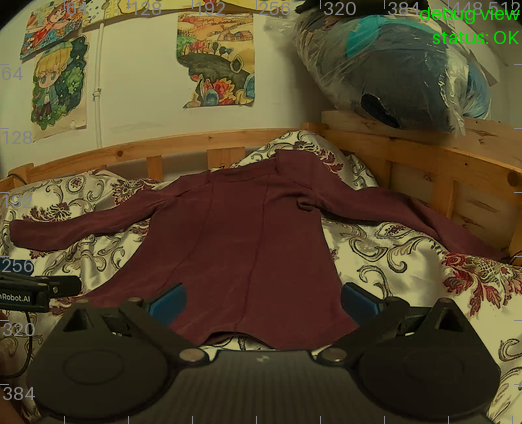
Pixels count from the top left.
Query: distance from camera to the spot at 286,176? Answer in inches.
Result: around 20.9 inches
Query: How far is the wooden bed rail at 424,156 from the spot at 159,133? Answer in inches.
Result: around 28.7 inches
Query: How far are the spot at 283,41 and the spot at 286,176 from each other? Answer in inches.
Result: around 21.5 inches
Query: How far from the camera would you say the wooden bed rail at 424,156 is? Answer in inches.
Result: around 14.8 inches
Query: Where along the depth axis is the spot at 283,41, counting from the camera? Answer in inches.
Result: around 25.9 inches
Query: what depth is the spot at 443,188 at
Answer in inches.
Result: around 13.8 inches
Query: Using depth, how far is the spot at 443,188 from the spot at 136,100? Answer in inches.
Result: around 33.6 inches
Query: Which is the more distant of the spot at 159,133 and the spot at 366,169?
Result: the spot at 159,133
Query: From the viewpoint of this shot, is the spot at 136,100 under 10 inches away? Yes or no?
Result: no
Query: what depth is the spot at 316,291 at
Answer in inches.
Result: around 11.5 inches
